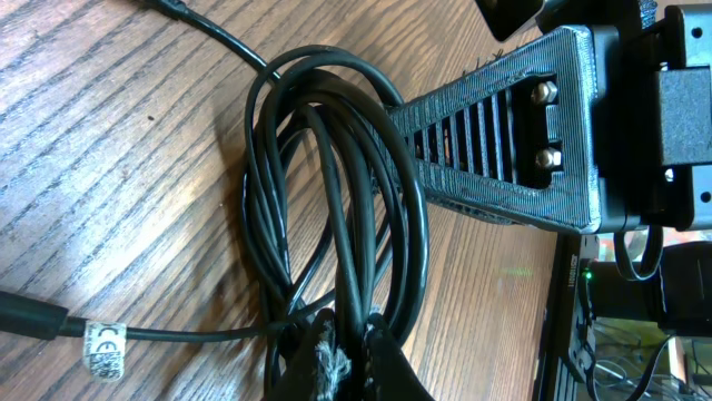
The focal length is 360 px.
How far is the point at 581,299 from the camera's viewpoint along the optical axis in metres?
0.397

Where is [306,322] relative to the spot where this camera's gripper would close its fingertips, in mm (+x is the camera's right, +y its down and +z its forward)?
(-21, 19, 62)

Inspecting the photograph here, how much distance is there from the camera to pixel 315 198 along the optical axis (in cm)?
19.1

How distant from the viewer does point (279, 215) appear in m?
0.157

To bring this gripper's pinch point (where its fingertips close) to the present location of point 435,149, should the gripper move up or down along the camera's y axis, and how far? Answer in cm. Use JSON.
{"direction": "up", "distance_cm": 5.1}

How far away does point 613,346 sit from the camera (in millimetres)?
1305

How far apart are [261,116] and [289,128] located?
1.1 centimetres

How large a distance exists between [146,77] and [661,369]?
5.145 feet

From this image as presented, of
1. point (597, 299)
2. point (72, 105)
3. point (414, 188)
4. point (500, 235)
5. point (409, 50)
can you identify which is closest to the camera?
point (414, 188)

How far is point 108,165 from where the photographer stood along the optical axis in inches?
5.00

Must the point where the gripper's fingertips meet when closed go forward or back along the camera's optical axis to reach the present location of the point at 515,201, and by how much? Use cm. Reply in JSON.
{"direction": "forward", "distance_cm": 2.2}

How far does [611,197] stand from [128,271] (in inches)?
6.53

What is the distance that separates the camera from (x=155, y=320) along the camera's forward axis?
0.132m

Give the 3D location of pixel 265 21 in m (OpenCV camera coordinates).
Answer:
(-0.046, -0.091, 0.182)

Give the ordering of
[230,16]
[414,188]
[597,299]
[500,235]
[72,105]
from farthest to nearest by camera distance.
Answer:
[597,299] → [500,235] → [230,16] → [72,105] → [414,188]

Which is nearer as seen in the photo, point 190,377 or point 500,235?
point 190,377

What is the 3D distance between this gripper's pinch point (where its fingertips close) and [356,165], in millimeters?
45

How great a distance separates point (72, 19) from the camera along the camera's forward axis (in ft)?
0.409

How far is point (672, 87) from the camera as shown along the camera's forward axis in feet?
0.341

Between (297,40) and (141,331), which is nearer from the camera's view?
(141,331)

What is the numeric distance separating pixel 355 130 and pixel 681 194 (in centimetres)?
9.8

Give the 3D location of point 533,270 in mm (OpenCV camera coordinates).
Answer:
(191, 75, 391)

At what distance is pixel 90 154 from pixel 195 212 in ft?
0.133

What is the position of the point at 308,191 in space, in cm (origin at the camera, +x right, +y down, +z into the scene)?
(-2.5, -0.5, 18.9)

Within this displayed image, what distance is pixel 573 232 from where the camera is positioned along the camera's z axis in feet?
0.384

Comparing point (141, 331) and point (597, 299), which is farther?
point (597, 299)

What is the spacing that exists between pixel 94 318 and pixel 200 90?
9.5cm
